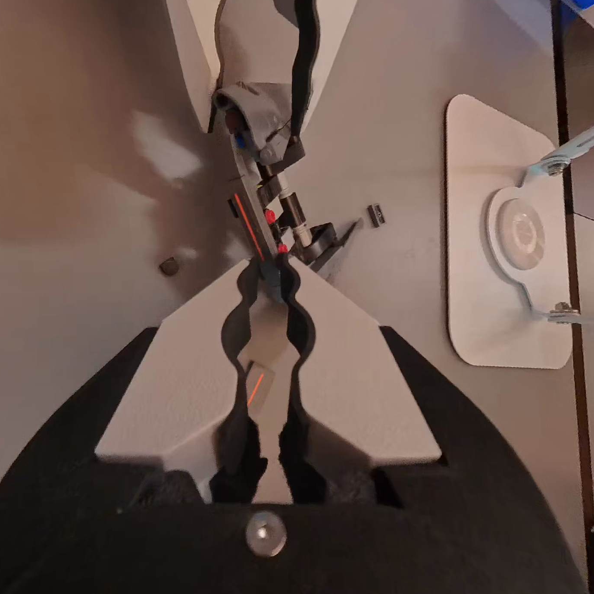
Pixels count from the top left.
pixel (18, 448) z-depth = 5.3 inches
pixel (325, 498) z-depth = 7.9 inches
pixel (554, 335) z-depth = 13.3 inches
